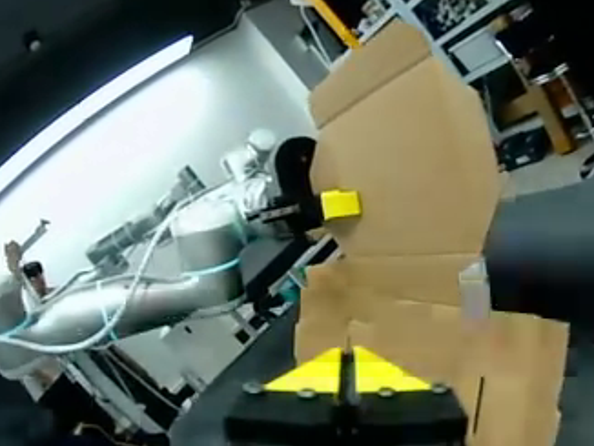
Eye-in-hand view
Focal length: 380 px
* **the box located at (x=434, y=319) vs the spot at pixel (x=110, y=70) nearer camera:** the box located at (x=434, y=319)
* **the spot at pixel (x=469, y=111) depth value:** 210 millimetres
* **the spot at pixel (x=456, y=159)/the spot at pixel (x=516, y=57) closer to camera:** the spot at pixel (x=456, y=159)
